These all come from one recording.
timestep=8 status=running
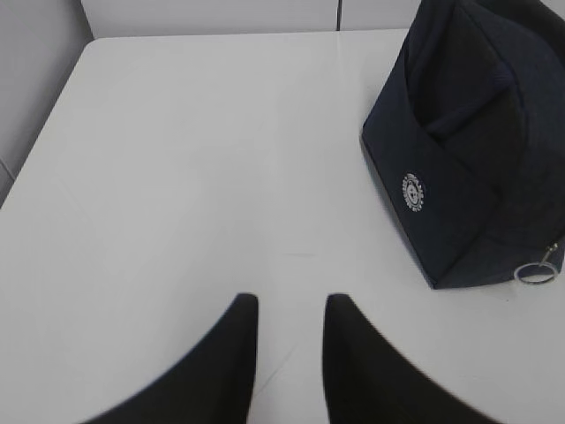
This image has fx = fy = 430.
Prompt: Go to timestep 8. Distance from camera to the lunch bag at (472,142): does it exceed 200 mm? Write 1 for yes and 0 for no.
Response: 1

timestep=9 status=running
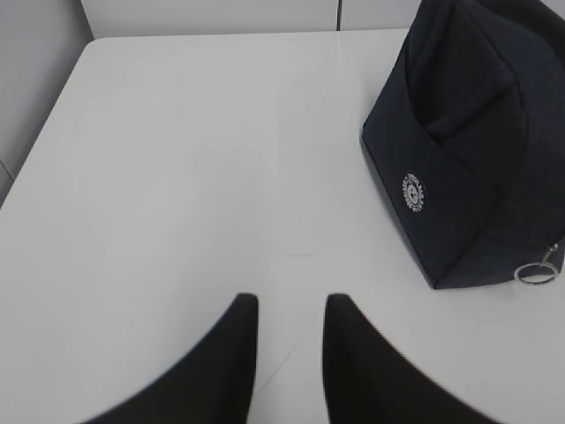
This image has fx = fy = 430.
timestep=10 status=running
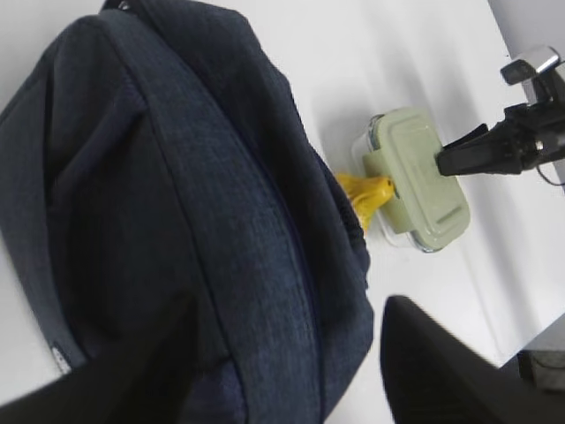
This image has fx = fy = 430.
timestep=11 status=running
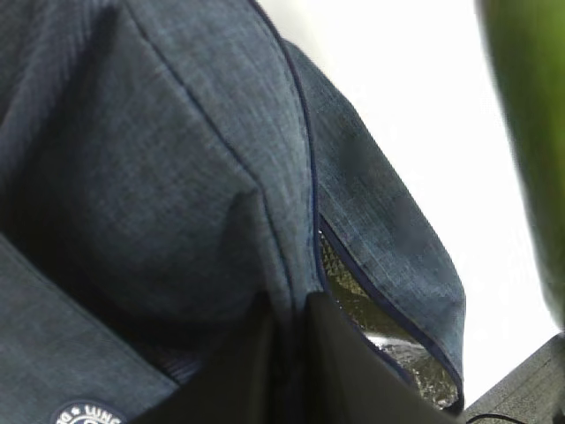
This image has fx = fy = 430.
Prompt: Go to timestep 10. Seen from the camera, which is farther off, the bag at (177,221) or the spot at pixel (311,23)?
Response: The spot at pixel (311,23) is more distant.

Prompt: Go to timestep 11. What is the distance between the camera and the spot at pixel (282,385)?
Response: The spot at pixel (282,385) sits about 95 mm away.

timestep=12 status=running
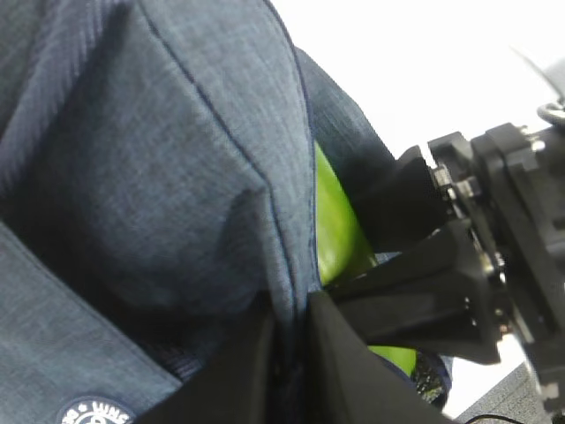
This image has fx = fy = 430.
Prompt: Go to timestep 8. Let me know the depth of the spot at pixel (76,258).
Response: The spot at pixel (76,258) sits about 407 mm away.

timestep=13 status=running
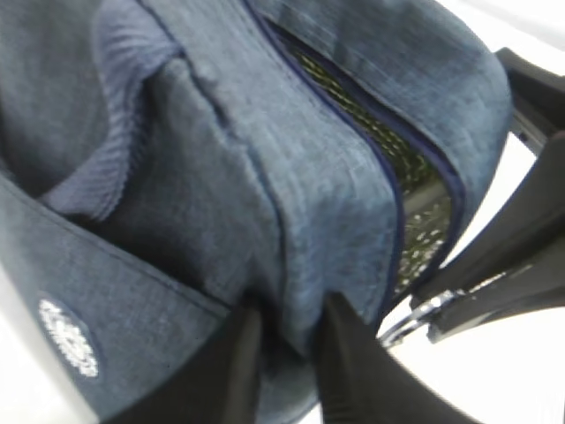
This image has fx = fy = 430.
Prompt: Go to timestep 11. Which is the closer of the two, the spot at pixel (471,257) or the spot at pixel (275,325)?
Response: It looks like the spot at pixel (275,325) is nearer.

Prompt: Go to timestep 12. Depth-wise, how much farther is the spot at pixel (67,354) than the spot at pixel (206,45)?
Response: It's 23 mm deeper.

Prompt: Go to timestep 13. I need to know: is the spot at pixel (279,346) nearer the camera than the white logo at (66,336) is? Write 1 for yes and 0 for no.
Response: 1

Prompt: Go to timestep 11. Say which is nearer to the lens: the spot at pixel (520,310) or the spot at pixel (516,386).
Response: That would be the spot at pixel (520,310).

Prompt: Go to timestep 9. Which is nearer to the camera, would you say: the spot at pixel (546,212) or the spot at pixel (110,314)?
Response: Pretty sure it's the spot at pixel (546,212).

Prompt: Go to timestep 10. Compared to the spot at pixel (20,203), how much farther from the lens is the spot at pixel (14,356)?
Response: The spot at pixel (14,356) is farther by 37 mm.

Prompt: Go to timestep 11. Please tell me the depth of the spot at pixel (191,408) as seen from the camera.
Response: Estimated at 65 mm.

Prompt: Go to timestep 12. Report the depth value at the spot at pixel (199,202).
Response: Depth: 104 mm.

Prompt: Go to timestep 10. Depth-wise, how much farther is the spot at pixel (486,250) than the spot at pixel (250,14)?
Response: Estimated 108 mm.

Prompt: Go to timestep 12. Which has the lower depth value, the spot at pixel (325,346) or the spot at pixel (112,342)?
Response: The spot at pixel (325,346) is nearer.

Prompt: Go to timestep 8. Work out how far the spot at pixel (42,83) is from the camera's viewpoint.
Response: It's roughly 594 mm from the lens.

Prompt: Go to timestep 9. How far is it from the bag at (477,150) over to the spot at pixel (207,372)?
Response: It's about 282 mm.

